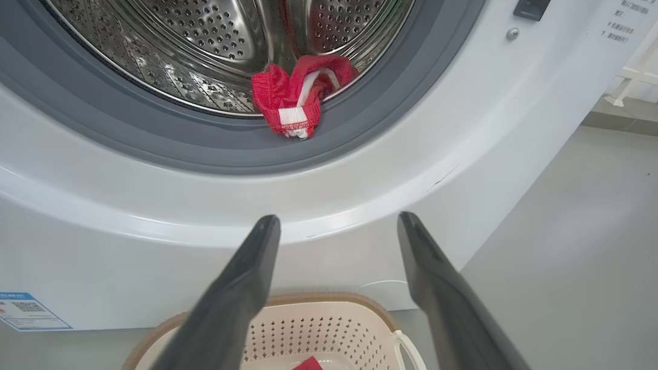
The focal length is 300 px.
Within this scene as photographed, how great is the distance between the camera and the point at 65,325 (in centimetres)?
37.7

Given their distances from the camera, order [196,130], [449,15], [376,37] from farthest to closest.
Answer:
[376,37] → [196,130] → [449,15]

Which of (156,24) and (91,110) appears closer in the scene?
(91,110)

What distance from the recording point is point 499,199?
29.4 centimetres

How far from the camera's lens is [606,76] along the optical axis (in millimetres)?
198

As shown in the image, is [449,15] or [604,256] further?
[604,256]

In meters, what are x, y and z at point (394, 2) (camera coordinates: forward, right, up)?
(0.445, 0.104, 0.291)

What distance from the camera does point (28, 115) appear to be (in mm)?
193

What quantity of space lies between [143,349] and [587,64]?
17.59 inches

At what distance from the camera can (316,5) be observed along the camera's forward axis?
1.503 ft

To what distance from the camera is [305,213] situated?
0.970ft

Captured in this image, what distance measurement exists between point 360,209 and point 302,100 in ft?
0.385

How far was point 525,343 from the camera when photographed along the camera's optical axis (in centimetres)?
47.9

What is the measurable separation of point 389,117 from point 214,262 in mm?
223

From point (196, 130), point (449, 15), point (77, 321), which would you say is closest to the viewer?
point (449, 15)

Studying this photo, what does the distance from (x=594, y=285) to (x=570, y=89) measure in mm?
605

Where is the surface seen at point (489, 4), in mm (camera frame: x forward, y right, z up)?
(174, 103, 116)

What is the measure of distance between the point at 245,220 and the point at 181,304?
6.32 inches

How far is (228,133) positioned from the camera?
0.254m

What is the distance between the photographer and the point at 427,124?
23.7 cm

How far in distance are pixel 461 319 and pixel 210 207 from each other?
25.4 centimetres

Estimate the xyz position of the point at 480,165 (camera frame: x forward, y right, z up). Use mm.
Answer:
(252, 133, 17)

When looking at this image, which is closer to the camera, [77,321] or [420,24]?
[420,24]
